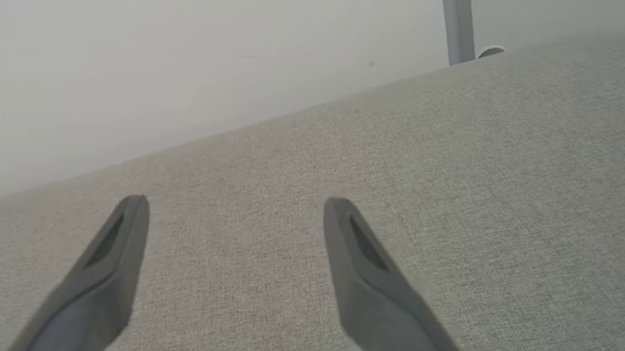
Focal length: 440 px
whats closer to the camera point <162, 87> or point <101, 316> -> point <101, 316>
How far does point <209, 110> lie from the point of view of this shot? Use m. Roughly is fine. -> 0.61
From the camera's point of view, which is nearer: point <281, 142> or point <419, 49>? -> point <281, 142>
